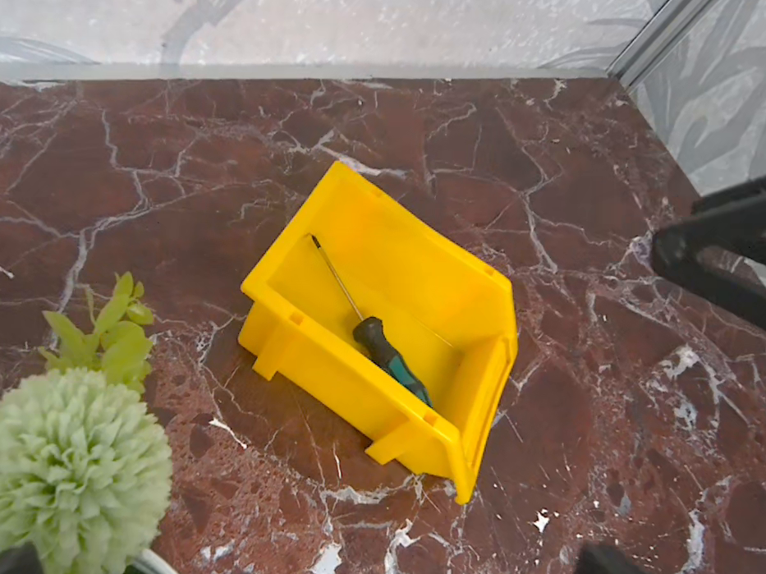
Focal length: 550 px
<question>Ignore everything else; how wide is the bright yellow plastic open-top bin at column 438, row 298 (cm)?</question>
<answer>18.1 centimetres</answer>
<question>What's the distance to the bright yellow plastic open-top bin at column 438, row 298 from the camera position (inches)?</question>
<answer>15.6 inches</answer>
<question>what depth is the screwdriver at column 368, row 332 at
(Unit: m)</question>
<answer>0.384 metres</answer>
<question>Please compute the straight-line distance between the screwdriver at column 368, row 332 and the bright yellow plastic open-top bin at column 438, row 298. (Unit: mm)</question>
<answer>58 millimetres</answer>
